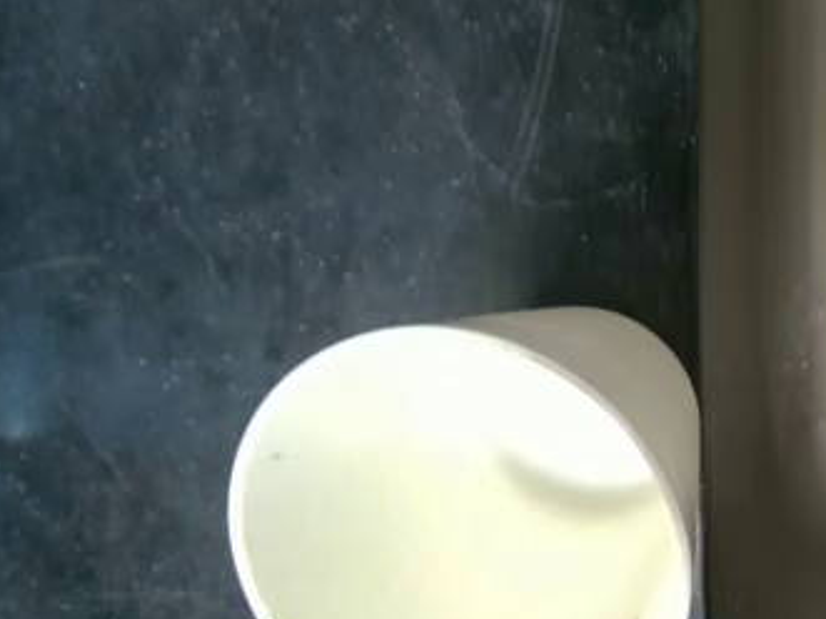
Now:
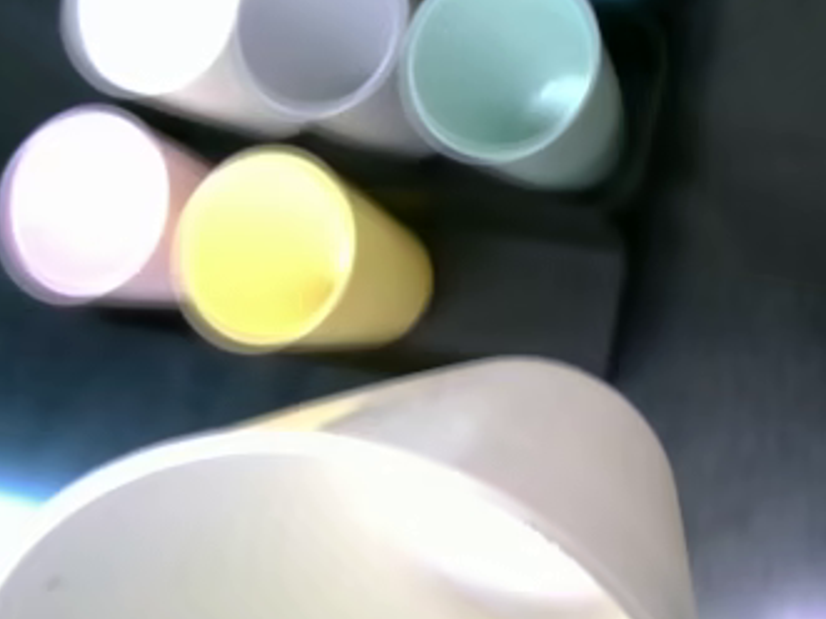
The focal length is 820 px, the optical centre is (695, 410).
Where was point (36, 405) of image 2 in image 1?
out of view
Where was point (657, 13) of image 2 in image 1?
out of view
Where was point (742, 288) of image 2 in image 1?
out of view
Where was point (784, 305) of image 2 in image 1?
out of view
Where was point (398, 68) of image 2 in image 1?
out of view
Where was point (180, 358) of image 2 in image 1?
out of view
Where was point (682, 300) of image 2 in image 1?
out of view
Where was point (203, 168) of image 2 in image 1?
out of view
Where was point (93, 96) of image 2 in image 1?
out of view
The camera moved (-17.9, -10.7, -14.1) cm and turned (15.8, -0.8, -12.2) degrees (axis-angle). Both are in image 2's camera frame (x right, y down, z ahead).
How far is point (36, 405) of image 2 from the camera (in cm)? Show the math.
Same point in image 1: out of view, so can't triangulate
Depth ≈ 42.4 cm
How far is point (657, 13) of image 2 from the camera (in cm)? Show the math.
Same point in image 1: out of view, so can't triangulate
Depth ≈ 36.0 cm
